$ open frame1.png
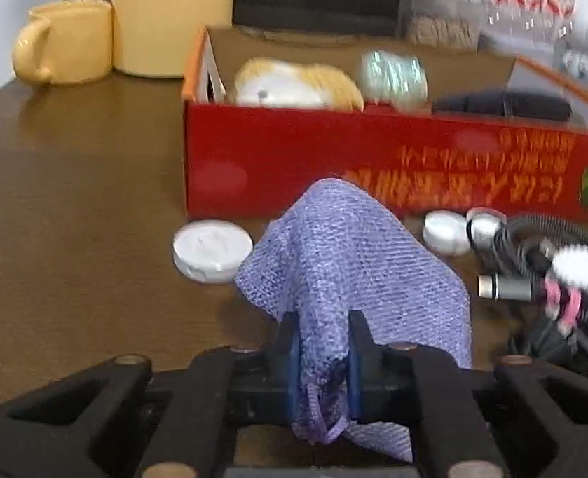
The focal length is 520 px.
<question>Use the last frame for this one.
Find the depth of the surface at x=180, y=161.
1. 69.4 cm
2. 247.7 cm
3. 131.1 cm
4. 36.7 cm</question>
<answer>4.</answer>
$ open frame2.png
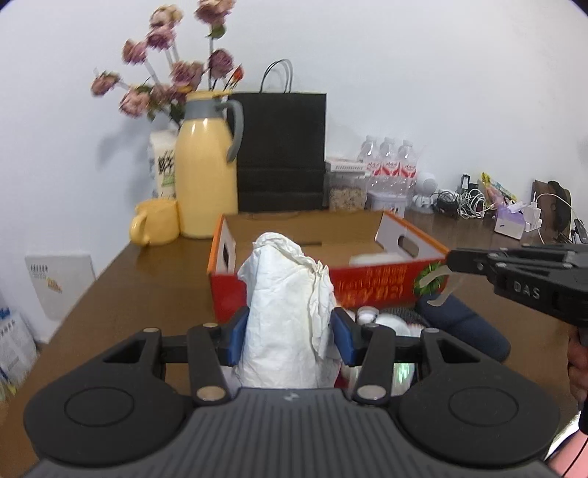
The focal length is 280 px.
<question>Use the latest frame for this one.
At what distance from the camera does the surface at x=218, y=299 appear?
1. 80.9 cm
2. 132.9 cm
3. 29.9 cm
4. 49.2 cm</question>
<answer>3.</answer>
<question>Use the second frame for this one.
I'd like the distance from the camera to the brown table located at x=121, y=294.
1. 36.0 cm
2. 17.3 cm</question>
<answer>1.</answer>
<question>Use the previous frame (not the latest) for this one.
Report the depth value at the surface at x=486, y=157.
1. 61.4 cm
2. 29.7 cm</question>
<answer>2.</answer>
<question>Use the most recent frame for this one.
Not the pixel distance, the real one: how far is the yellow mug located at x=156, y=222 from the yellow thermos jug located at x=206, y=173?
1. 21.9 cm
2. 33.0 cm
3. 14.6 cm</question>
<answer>3.</answer>
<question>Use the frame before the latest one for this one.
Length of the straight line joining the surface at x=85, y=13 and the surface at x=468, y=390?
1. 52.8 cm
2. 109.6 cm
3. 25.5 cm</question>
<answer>1.</answer>
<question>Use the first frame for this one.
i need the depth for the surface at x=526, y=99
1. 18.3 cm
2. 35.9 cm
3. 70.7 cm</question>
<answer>2.</answer>
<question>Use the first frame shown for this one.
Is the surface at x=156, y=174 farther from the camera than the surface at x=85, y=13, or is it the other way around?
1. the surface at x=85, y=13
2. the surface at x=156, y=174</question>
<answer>1.</answer>
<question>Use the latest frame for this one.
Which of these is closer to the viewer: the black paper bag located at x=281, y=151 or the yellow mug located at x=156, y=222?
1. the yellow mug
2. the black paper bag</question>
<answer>1.</answer>
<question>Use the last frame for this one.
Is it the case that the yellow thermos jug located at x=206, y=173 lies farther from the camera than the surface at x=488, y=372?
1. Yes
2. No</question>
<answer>1.</answer>
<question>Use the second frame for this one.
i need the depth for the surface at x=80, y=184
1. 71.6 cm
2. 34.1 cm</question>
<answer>1.</answer>
